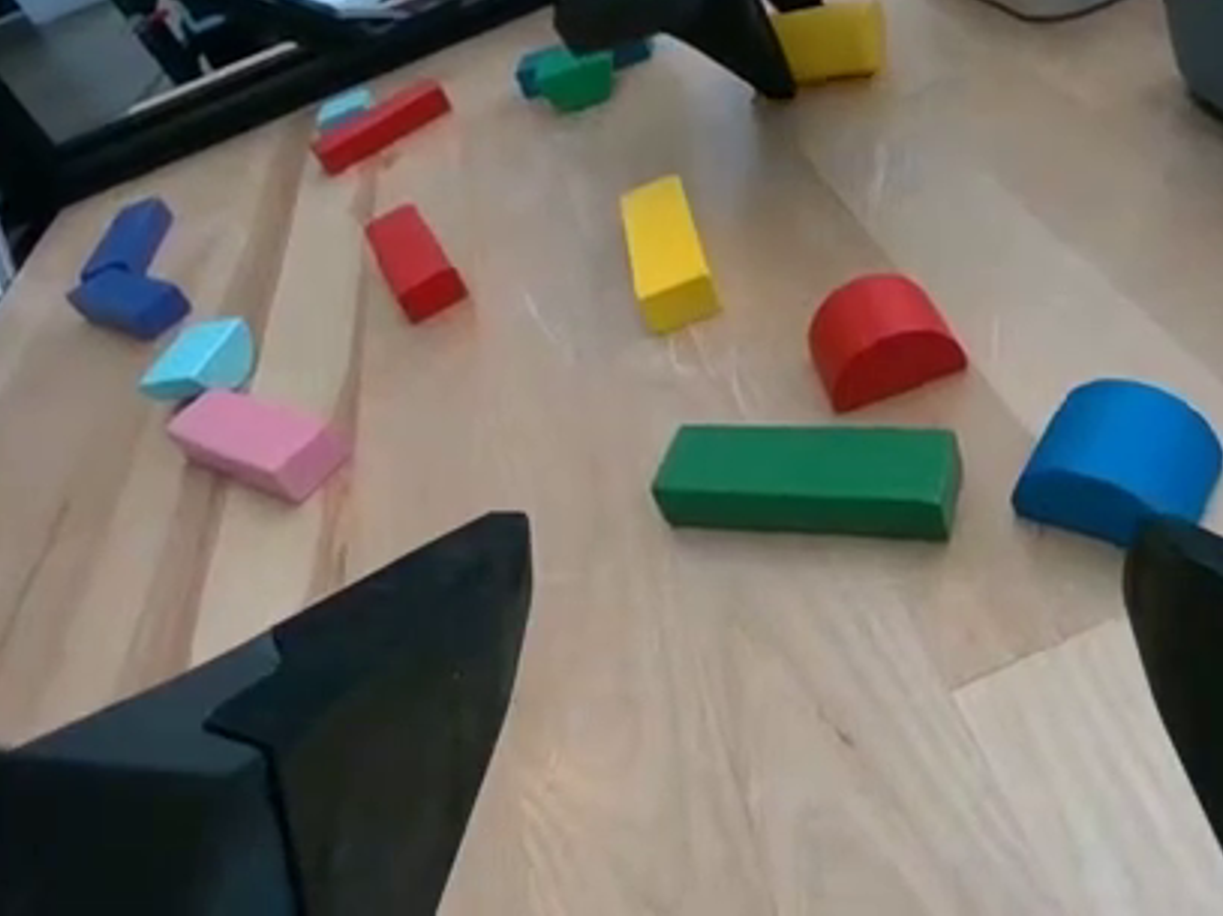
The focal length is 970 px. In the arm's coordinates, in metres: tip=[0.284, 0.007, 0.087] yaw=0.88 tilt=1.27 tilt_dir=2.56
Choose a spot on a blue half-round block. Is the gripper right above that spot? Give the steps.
Blue half-round block: pixel (1128, 461)
Spot straight below the gripper: (992, 891)
Error right in the image ≈ 0.047 m
Error up in the image ≈ 0.072 m
Image right, in the arm's axes = (cos(yaw), sin(yaw)) = (cos(0.88), sin(0.88)) = (0.637, 0.771)
Image up, in the arm's axes = (-sin(yaw), cos(yaw)) = (-0.771, 0.637)
Move = error right × image right + error up × image up = 0.047 × (0.637, 0.771) + 0.072 × (-0.771, 0.637) = (-0.026, 0.082) m
New position = tip + move = (0.284, 0.007) + (-0.026, 0.082) = (0.258, 0.089) m
Distance to move = √((-0.026)² + 0.082²) = 0.086 m
Lined up (within 0.02 m)? 0.086 ≥ 0.02, so no
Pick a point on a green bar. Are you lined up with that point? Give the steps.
Green bar: pixel (860, 482)
Spot straight below the gripper: (992, 891)
Error right in the image ≈ -0.010 m
Error up in the image ≈ 0.087 m
Image right, in the arm's axes = (cos(yaw), sin(yaw)) = (cos(0.88), sin(0.88)) = (0.637, 0.771)
Image up, in the arm's axes = (-sin(yaw), cos(yaw)) = (-0.771, 0.637)
Move = error right × image right + error up × image up = -0.010 × (0.637, 0.771) + 0.087 × (-0.771, 0.637) = (-0.073, 0.048) m
New position = tip + move = (0.284, 0.007) + (-0.073, 0.048) = (0.211, 0.055) m
Distance to move = √((-0.073)² + 0.048²) = 0.087 m
Lined up (within 0.02 m)? 0.087 ≥ 0.02, so no
